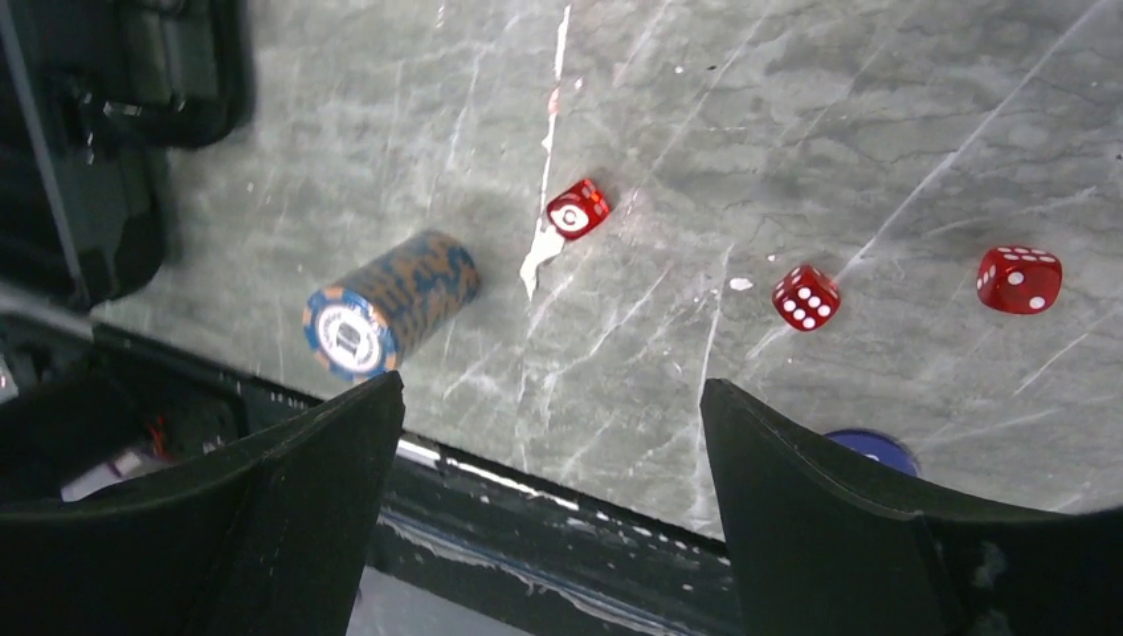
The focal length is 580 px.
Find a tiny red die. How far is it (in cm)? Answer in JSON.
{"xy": [579, 208], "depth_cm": 21.3}
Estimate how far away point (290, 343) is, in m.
0.318
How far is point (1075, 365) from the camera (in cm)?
19.9
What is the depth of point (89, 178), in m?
0.255
